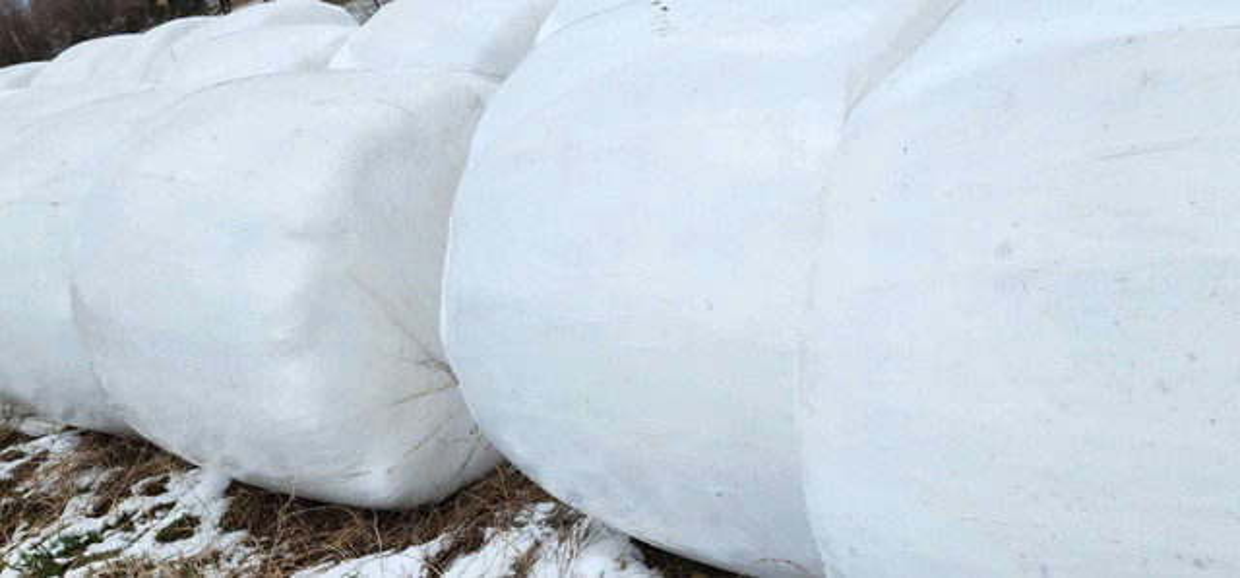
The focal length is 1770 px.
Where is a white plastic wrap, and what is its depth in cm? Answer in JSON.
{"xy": [287, 282], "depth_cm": 475.3}
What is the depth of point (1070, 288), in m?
3.361
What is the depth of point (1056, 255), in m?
3.382
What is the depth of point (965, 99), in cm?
363.8
